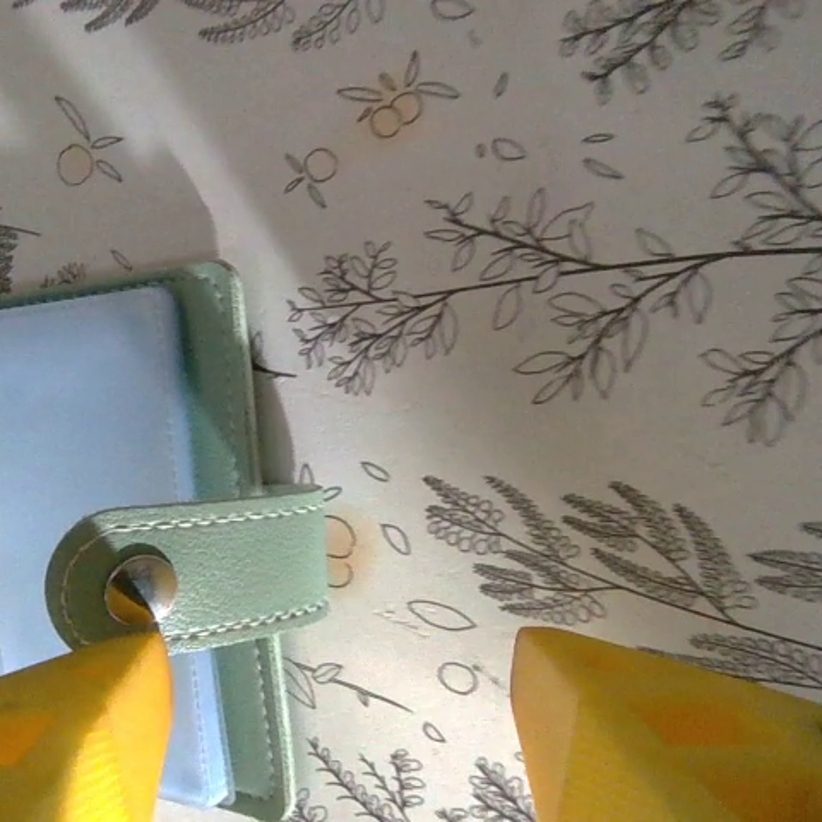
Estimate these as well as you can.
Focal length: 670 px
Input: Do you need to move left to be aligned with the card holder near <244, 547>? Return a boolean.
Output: True
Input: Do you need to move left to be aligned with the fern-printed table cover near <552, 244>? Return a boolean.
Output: False
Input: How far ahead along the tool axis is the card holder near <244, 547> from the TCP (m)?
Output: Around 0.015 m.
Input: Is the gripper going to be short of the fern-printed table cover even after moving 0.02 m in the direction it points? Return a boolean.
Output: True
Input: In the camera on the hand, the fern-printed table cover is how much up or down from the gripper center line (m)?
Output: Up: 0.052 m.
